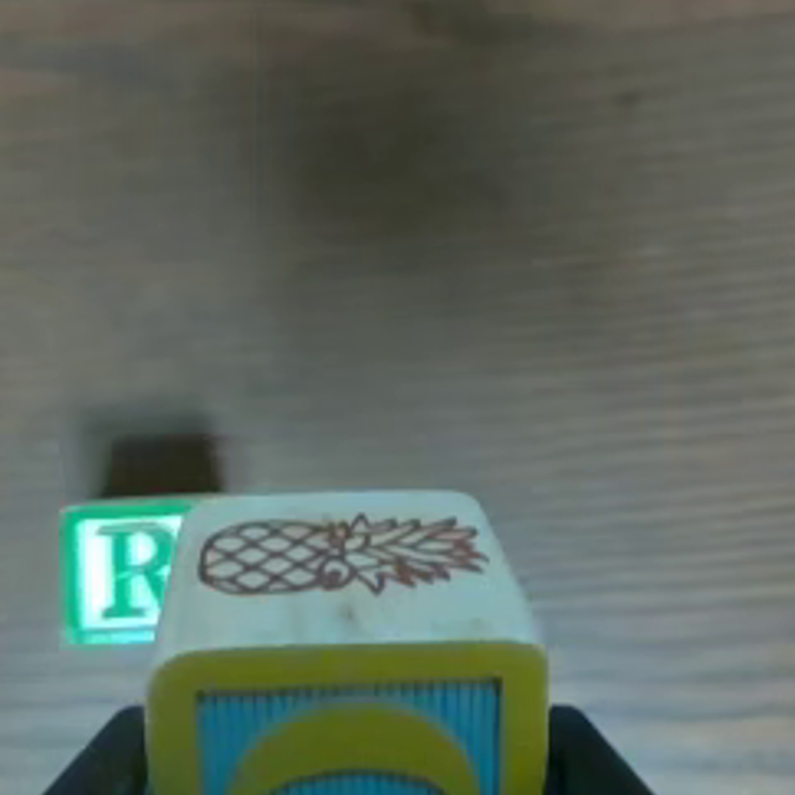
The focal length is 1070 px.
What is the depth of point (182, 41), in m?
0.250
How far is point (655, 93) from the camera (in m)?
0.247
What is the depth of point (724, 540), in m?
0.242
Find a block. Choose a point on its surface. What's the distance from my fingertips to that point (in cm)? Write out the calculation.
Where the fingertips would meet: at (318, 773), depth ≈ 9.5 cm
Block: at (346, 691), depth ≈ 7.8 cm
Forward = object depth − fingertip depth = 7.8 − 9.5 = -1.7 cm
Right of the fingertips ≈ 0.2 cm
Down from the fingertips ≈ -1.2 cm
Distance = √(forward² + right² + down²) = √((-1.7)² + 0.2² + (-1.2)²) = 2.1 cm
